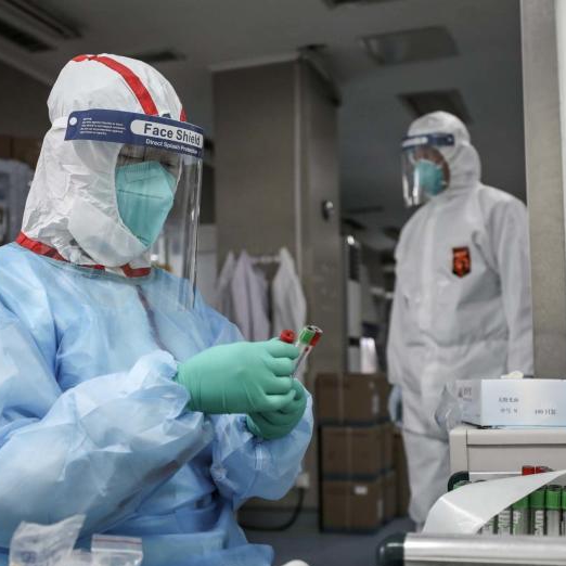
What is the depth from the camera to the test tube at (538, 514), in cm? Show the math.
Opposite edges: (539, 488), (539, 536)
Real span across the line of sight: about 6.3 cm
Span in pixels = 536 - 488 = 48 px
Focal length: about 790 px
Depth = focal length * real span / span in pixels = 790 * 6.3 / 48 = 103.7 cm
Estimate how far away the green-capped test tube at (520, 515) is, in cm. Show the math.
Opposite edges: (523, 497), (523, 535)
Real span across the line of sight: about 5.1 cm
Span in pixels = 535 - 497 = 38 px
Depth = focal length * real span / span in pixels = 790 * 5.1 / 38 = 106.0 cm
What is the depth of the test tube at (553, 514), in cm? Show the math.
Opposite edges: (553, 485), (553, 536)
Real span across the line of sight: about 6.7 cm
Span in pixels = 536 - 485 = 51 px
Depth = focal length * real span / span in pixels = 790 * 6.7 / 51 = 103.8 cm
